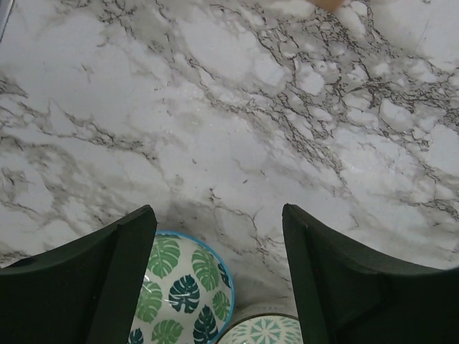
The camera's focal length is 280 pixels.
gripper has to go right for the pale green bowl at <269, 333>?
yes
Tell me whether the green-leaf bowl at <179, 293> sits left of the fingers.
yes
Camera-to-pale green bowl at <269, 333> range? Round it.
0.30 meters or so.
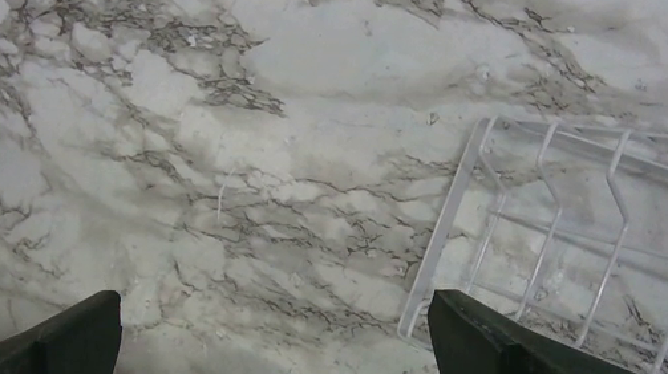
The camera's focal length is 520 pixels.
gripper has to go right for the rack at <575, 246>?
yes
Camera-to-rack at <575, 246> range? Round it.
0.34 meters or so.
